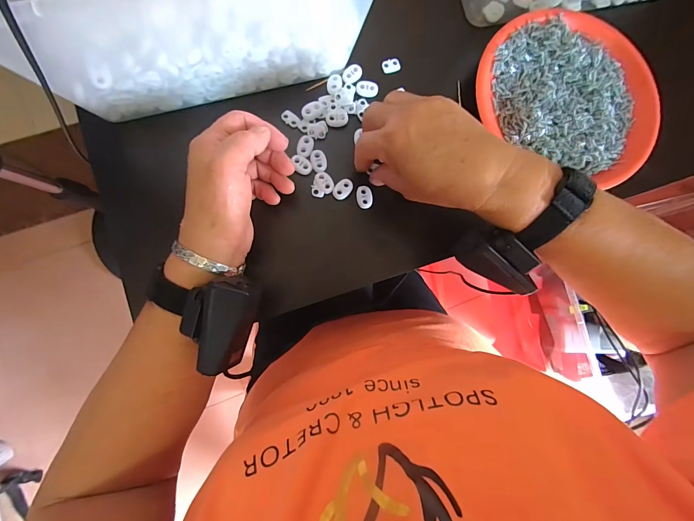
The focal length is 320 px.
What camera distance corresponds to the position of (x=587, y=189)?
0.741ft

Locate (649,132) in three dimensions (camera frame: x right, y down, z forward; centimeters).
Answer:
(31.2, -13.3, 33.5)

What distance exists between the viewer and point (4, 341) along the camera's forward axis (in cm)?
94.8

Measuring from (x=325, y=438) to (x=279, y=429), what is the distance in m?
0.037

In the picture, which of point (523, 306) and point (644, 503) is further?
point (523, 306)

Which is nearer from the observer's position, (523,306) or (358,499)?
(358,499)

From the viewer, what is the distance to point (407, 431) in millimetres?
195

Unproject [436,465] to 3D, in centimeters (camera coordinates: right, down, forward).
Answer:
(4.8, 10.9, 17.3)

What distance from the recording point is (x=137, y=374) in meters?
0.233

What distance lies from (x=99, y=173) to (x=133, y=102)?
0.254 feet

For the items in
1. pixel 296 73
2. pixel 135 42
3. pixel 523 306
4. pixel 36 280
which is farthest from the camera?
pixel 36 280

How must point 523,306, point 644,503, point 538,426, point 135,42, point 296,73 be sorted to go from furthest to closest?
point 523,306 > point 296,73 > point 135,42 > point 538,426 > point 644,503

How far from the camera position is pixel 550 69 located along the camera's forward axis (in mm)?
337

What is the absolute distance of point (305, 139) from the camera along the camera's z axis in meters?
0.324

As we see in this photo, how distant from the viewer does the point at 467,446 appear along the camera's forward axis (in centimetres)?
18.0

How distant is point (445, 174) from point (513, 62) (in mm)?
198

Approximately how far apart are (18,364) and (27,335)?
9.0 centimetres

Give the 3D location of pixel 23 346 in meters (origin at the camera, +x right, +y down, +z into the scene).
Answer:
(-0.992, 0.263, 0.996)

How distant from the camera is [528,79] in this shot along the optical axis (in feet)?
1.111

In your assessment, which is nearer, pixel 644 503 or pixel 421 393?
pixel 644 503

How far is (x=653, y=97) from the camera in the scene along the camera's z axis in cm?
33.9

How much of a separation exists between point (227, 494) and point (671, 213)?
2.570 ft

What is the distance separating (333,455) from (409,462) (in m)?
0.046
